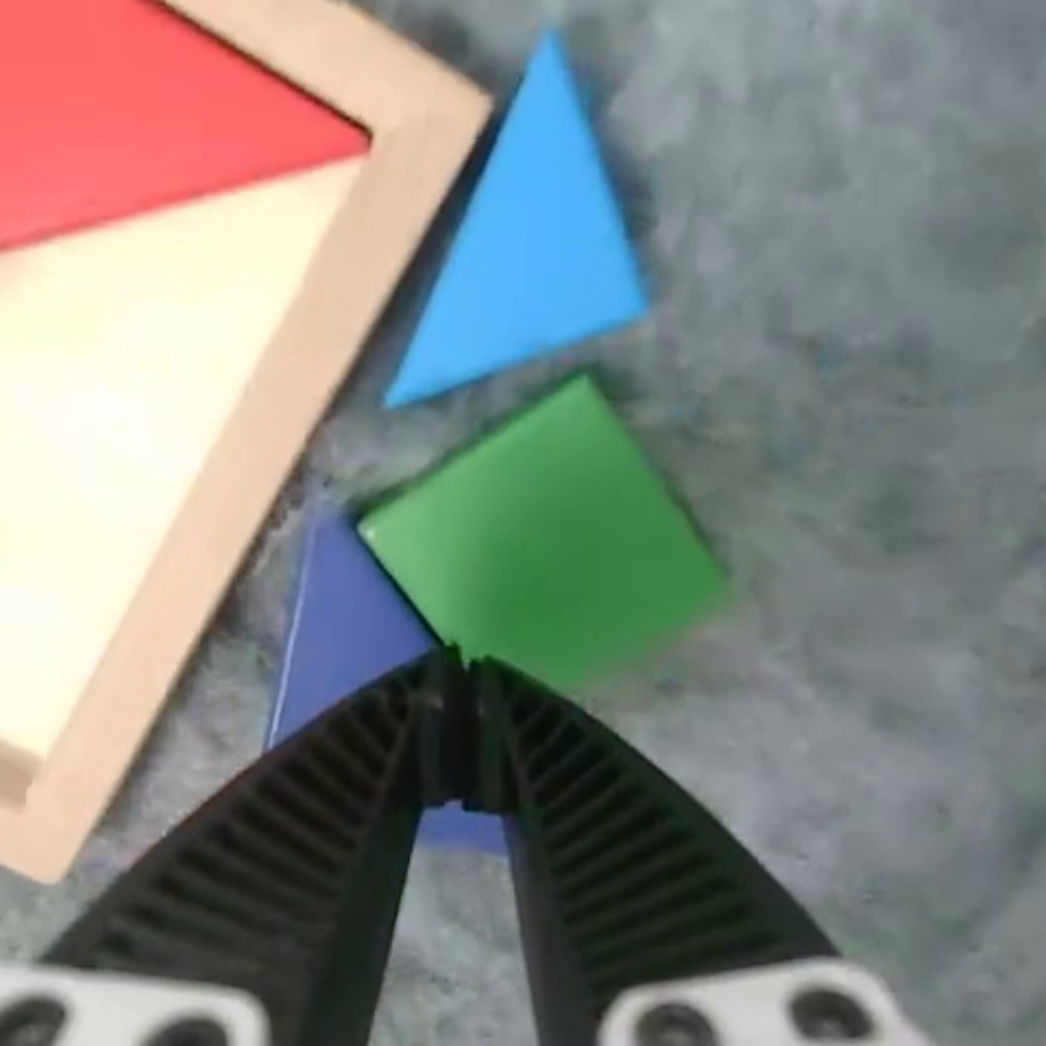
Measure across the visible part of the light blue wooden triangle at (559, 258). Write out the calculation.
Actual size ≈ 2.3 cm
Opposite edges: (463, 216), (647, 297)
Apparent size = √((647 − 463)² + (297 − 216)²) = 201 px
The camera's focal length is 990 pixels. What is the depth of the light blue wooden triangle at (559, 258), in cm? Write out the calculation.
Depth = focal length × actual size / apparent size = 990 × 2.3 / 201 = 11.3 cm
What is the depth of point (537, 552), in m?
0.125
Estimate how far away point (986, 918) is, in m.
0.147
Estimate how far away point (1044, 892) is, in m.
0.145
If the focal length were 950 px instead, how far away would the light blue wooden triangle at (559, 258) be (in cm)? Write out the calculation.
Depth = focal length × actual size / apparent size = 950 × 2.3 / 201 = 10.9 cm
